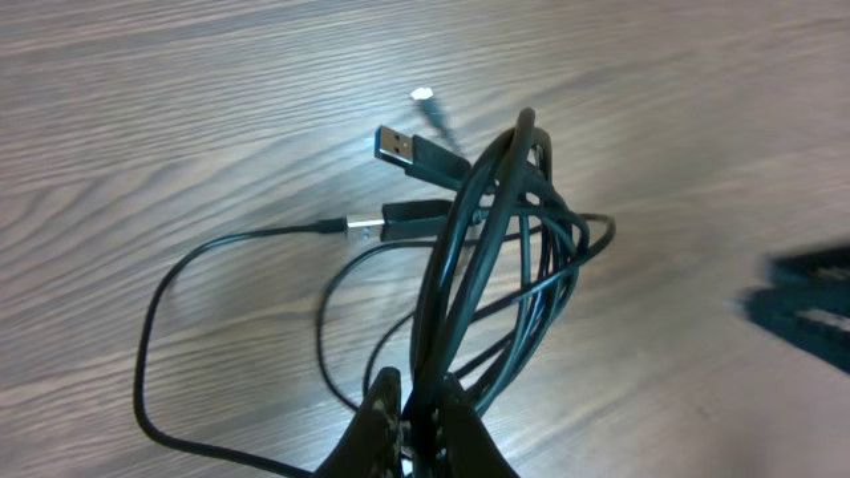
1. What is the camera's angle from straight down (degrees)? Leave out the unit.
12
